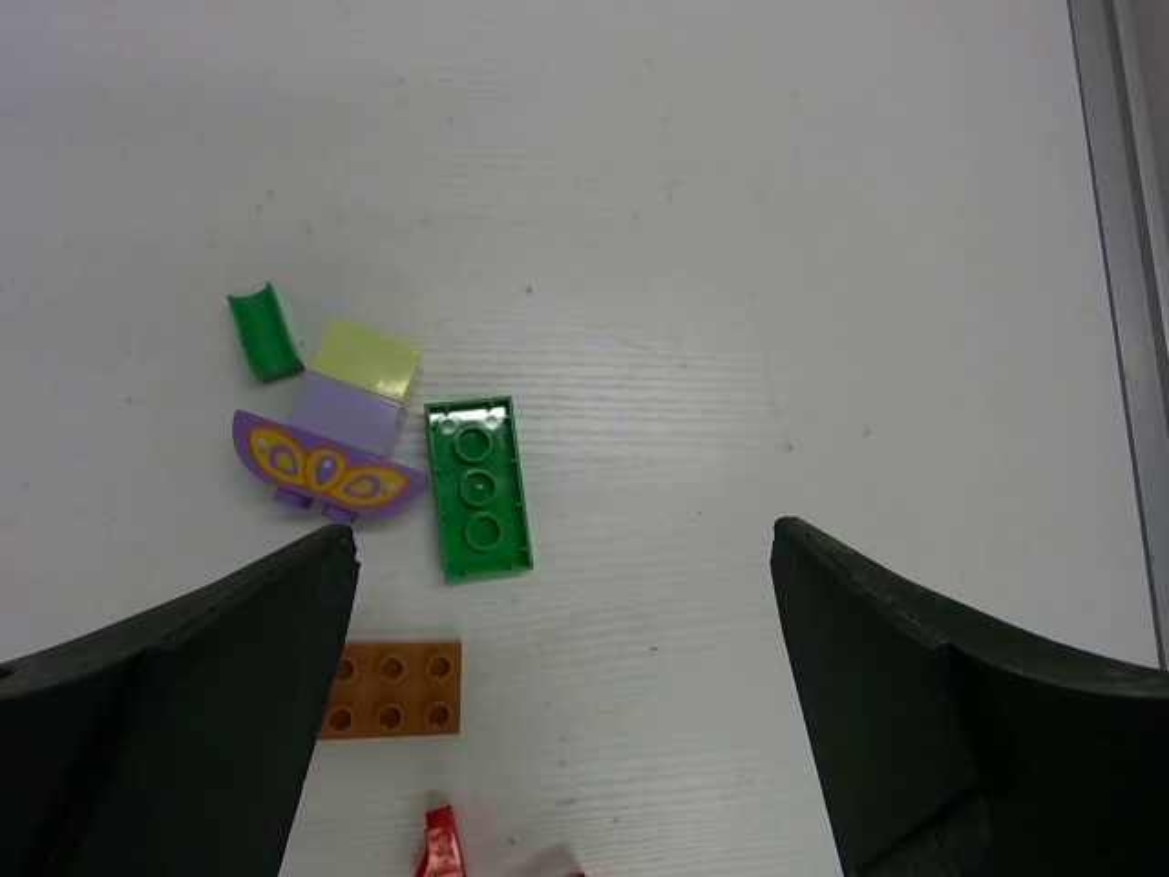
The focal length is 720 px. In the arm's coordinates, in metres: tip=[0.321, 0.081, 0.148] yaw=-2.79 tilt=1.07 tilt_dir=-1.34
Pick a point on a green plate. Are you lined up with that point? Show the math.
Green plate: at (483, 490)
Spot straight below the gripper: (509, 555)
Offset right in the image ≈ -0.009 m
Offset up in the image ≈ 0.024 m
Image right, in the arm's axes = (cos(yaw), sin(yaw)) = (cos(-2.79), sin(-2.79)) = (-0.939, -0.344)
Image up, in the arm's axes = (-sin(yaw), cos(yaw)) = (0.344, -0.939)
Move = offset right × image right + offset up × image up = -0.009 × (-0.939, -0.344) + 0.024 × (0.344, -0.939) = (0.017, -0.019) m
Goal = tip + move = (0.321, 0.081) + (0.017, -0.019) = (0.338, 0.062) m
Distance to move = √(0.017² + (-0.019)²) = 0.025 m
Lined up (within 0.02 m)? 0.025 ≥ 0.02, so no
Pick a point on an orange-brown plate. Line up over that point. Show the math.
Orange-brown plate: at (386, 689)
Spot straight below the gripper: (509, 555)
Offset right in the image ≈ -0.042 m
Offset up in the image ≈ -0.044 m
Image right, in the arm's axes = (cos(yaw), sin(yaw)) = (cos(-2.79), sin(-2.79)) = (-0.939, -0.344)
Image up, in the arm's axes = (-sin(yaw), cos(yaw)) = (0.344, -0.939)
Move = offset right × image right + offset up × image up = -0.042 × (-0.939, -0.344) + (-0.044) × (0.344, -0.939) = (0.024, 0.056) m
Goal = tip + move = (0.321, 0.081) + (0.024, 0.056) = (0.345, 0.137) m
Distance to move = √(0.024² + 0.056²) = 0.061 m
Lined up already (within 0.02 m)? 0.061 ≥ 0.02, so no
